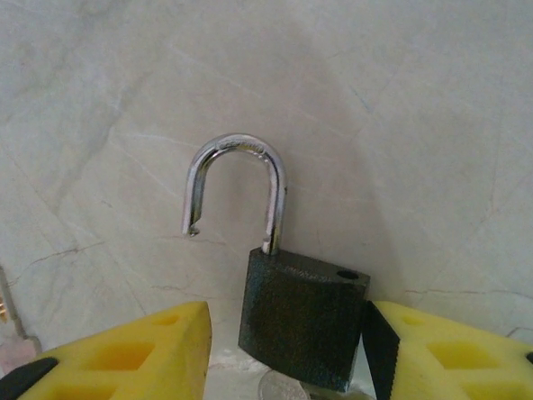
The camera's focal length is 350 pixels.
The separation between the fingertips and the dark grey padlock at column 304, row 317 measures 0.8 cm.
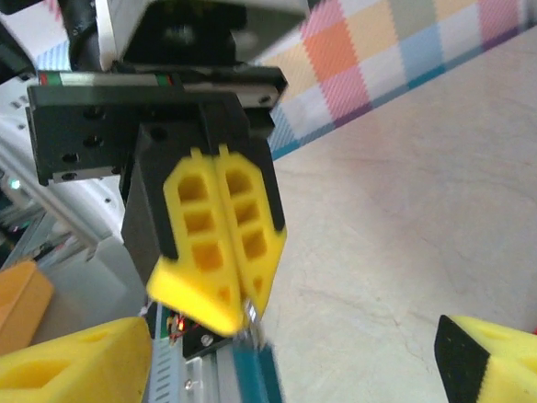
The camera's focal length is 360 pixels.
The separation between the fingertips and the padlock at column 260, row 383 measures 4.0 cm.
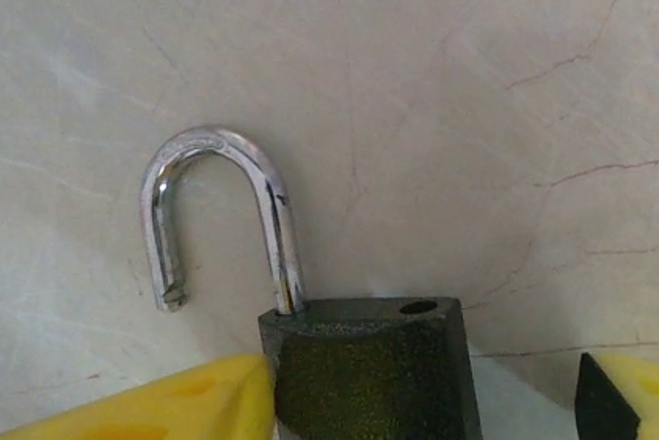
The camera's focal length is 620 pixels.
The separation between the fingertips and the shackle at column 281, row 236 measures 3.2 cm.
